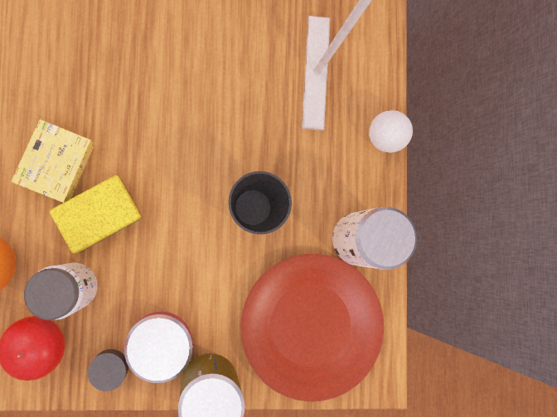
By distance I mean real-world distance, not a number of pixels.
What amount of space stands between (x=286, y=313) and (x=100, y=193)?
0.958 feet

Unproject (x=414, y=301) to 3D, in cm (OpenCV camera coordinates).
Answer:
(38.1, 26.3, 140.8)

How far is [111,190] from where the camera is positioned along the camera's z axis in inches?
24.05

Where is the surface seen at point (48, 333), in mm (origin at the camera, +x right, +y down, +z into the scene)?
(-273, 150, 561)

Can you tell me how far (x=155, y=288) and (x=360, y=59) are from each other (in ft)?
1.412

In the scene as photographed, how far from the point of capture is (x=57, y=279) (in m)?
0.519

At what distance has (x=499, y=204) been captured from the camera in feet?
3.383

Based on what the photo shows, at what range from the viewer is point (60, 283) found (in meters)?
0.519

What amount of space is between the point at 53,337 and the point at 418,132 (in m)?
1.137

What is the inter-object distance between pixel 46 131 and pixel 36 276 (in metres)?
0.197

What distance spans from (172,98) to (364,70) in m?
0.274

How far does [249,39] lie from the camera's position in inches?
26.87

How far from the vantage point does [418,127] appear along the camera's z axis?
1416mm

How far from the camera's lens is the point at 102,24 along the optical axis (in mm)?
651

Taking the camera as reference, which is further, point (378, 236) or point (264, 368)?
point (264, 368)

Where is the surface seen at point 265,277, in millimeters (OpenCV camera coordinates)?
(-17, 92, 645)

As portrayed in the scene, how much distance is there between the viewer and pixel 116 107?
0.646 m

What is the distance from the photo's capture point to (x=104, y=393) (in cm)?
61.8

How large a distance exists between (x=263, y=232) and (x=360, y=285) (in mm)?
172

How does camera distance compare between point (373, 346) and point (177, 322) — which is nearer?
point (177, 322)
